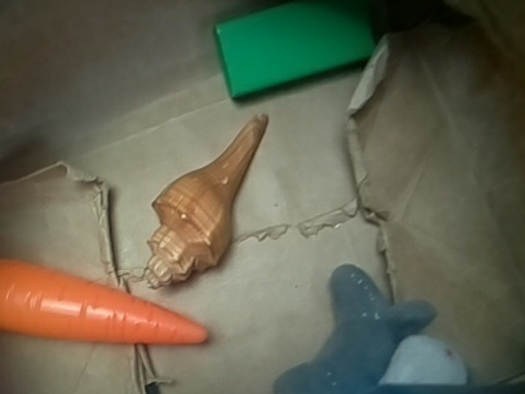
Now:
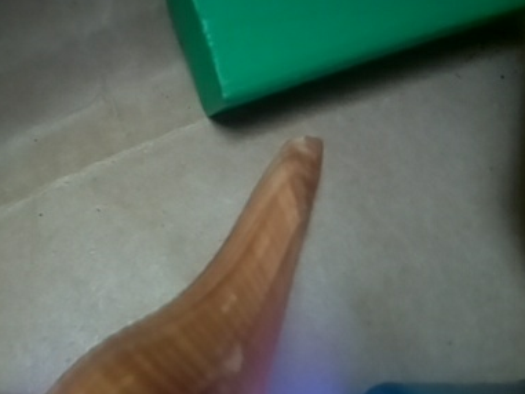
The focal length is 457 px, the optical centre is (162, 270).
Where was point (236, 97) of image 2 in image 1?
[239, 93]
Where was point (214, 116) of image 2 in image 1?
[232, 98]
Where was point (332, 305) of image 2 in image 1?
[268, 172]
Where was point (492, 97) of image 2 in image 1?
[351, 93]
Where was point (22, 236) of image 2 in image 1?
[156, 140]
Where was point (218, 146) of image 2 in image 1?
[233, 110]
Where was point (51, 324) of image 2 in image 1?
[166, 172]
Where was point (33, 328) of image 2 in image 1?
[159, 173]
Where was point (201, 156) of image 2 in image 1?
[226, 113]
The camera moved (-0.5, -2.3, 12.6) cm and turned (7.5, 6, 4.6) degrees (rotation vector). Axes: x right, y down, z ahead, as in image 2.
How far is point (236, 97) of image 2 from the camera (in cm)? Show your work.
In image 1: (239, 93)
Lens distortion: small
Corrected for the turn = (239, 93) rotated by (-7.5, -6, -4.6) degrees = (177, 157)
Parallax in y = 157 − 97 = 60 px
Pixels from centre = 157 − 270 = -113 px
Depth = (focal length × move down − pixels from centre × move ahead) / parallax = (457 × (-2.3) − (-113) × 12.6) / 60 = (-1051.1 − (-1423.8)) / 60 = 372.7 / 60 = 6.2 cm
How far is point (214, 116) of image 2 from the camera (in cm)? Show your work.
In image 1: (232, 98)
Lens distortion: small
Corrected for the turn = (232, 98) rotated by (-7.5, -6, -4.6) degrees = (171, 162)
Parallax in y = 162 − 116 = 46 px
Pixels from centre = 162 − 270 = -108 px
Depth = (focal length × move down − pixels from centre × move ahead) / parallax = (457 × (-2.3) − (-108) × 12.6) / 46 = (-1051.1 − (-1360.8)) / 46 = 309.7 / 46 = 6.7 cm
